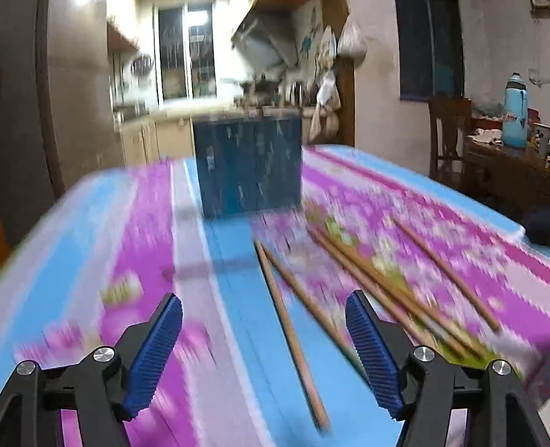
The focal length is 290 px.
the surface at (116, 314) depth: 0.23m
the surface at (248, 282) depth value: 0.28m
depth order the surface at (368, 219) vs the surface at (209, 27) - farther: The surface at (209, 27)
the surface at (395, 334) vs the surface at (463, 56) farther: The surface at (463, 56)
